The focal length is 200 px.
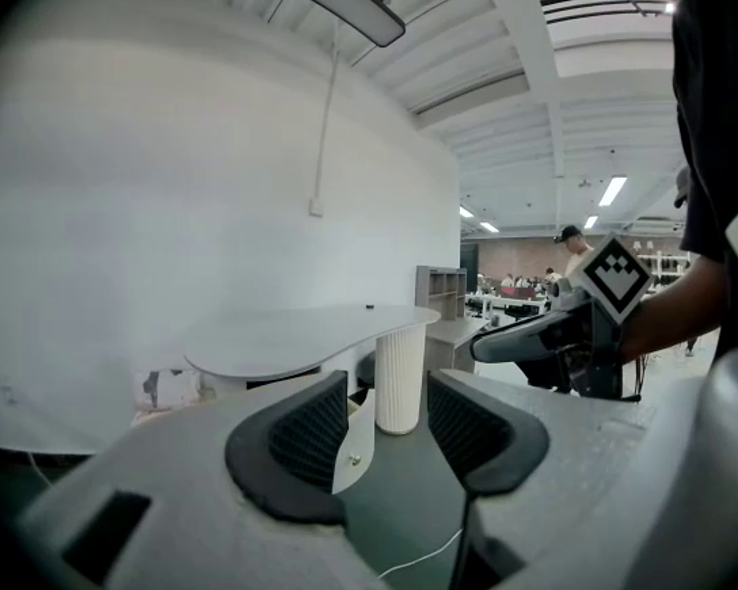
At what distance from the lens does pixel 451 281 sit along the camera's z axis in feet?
6.899

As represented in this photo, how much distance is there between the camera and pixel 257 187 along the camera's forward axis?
892 millimetres

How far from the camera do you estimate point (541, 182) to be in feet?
8.181

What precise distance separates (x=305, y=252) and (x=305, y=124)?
0.799 metres

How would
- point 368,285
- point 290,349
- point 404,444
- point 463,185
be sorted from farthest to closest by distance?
point 463,185 > point 368,285 > point 404,444 > point 290,349

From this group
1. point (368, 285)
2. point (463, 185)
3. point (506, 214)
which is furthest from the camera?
point (506, 214)

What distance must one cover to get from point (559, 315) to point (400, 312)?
1.028 metres

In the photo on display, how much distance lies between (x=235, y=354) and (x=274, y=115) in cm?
120.4

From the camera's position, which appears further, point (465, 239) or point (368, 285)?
point (465, 239)

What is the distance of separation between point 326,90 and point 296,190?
814 mm

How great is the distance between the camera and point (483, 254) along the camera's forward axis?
6.032 m

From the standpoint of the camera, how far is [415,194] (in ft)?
5.729

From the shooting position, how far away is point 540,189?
9.001 ft

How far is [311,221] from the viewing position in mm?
1116

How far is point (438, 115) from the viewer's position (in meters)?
1.514

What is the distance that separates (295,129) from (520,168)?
325.6 cm

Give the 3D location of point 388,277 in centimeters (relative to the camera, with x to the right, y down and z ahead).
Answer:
(15.3, -13.8, 158.9)

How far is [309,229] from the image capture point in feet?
3.672

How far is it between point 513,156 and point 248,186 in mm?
3198

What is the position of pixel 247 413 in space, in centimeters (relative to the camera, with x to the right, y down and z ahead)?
(-4.9, 4.8, 7.2)

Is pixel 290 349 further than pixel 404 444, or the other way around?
pixel 404 444

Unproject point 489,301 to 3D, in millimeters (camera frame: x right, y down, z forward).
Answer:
(2634, 191, 4068)

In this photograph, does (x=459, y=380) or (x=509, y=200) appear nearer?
(x=459, y=380)
